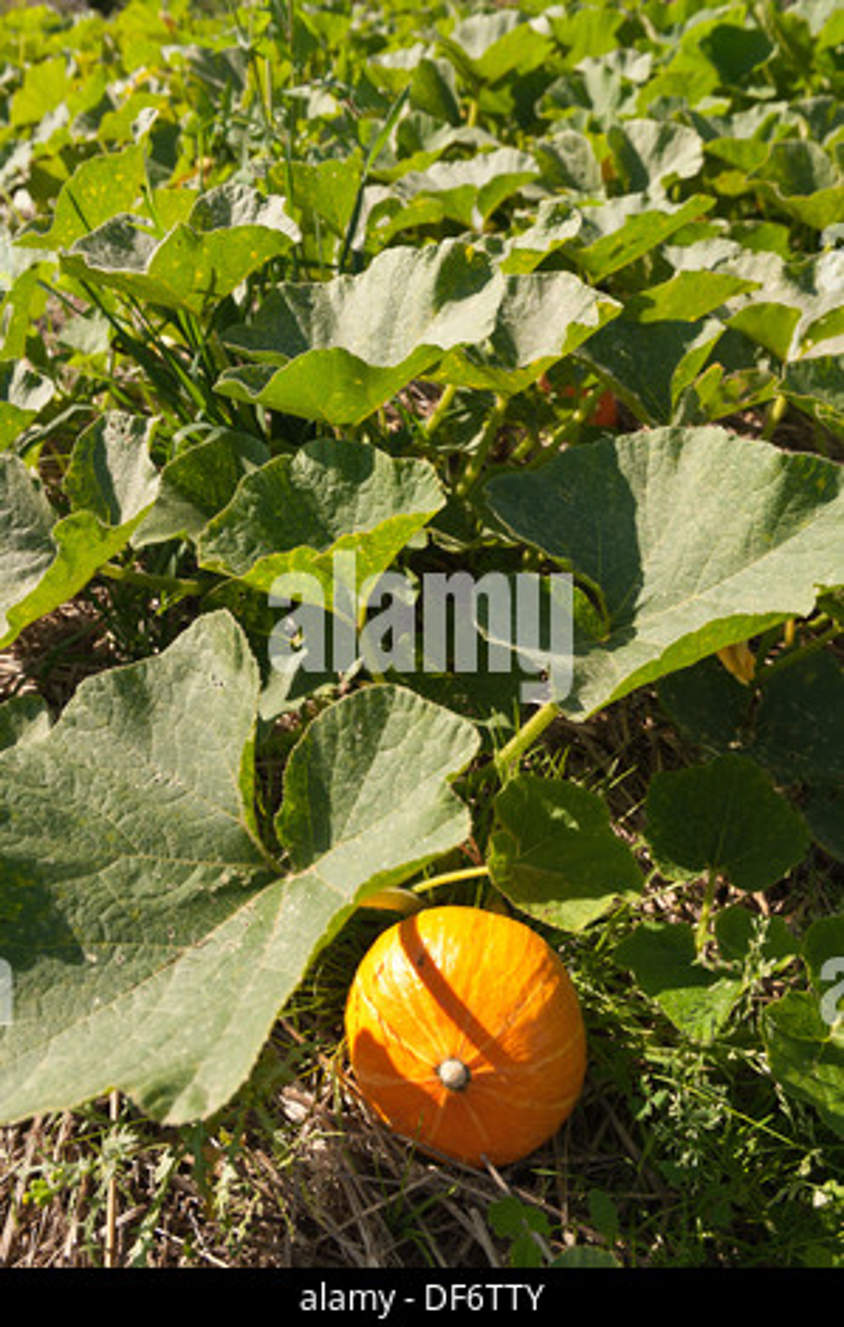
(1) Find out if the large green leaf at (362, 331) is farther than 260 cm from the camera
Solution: No.
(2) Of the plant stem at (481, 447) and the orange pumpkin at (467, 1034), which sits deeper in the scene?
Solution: The plant stem.
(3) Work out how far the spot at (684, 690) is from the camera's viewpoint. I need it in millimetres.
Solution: Around 1604 mm.
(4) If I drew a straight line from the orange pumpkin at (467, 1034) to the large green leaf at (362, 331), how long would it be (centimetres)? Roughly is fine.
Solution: Around 65 cm.
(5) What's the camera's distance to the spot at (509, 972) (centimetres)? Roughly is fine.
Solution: Around 139 cm.
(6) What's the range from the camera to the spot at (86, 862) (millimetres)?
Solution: Around 1378 mm.
